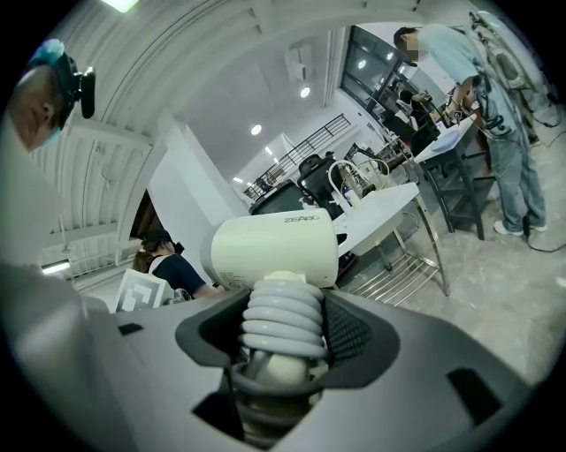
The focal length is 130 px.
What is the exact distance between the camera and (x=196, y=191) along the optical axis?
37.31 inches

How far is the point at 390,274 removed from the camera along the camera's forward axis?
82.2 cm

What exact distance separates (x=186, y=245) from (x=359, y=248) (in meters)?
1.762

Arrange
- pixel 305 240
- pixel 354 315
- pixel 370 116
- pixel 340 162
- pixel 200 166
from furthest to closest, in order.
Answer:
pixel 370 116, pixel 200 166, pixel 340 162, pixel 305 240, pixel 354 315

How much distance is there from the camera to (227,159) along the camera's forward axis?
18.405 ft

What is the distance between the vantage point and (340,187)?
153.3cm

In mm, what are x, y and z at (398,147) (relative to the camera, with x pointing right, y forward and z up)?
(2265, 1975, 1557)

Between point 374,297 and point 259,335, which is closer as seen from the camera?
point 259,335

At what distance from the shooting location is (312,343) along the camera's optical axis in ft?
0.225

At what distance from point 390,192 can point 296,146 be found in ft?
21.925

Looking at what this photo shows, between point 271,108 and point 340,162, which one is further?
point 271,108

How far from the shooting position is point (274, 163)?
20.939 ft

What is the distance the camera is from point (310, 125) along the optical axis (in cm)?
579.2

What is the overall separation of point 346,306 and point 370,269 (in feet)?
3.962

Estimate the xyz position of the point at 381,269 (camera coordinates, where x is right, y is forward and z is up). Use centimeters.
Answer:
(77.7, 91.5, -36.2)

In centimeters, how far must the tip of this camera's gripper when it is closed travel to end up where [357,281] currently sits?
119.5

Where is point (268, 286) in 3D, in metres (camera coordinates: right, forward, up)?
(-0.012, 0.089, -0.044)

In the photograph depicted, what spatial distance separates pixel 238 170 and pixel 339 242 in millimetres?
6715

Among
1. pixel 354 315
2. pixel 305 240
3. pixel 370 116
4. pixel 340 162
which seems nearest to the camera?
pixel 354 315

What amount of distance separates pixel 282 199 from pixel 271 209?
13.2cm

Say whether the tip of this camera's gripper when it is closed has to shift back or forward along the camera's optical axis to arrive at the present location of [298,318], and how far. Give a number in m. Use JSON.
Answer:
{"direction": "back", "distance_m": 0.031}

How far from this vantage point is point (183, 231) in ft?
4.503

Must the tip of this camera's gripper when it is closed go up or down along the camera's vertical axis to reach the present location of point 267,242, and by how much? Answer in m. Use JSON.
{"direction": "up", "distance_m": 0.039}

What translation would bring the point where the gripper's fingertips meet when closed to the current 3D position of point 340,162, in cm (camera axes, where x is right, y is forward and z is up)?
(34.9, 65.4, 44.6)

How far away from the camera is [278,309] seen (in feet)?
0.256

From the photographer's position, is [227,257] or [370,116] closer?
[227,257]

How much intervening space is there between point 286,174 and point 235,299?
674.9 centimetres
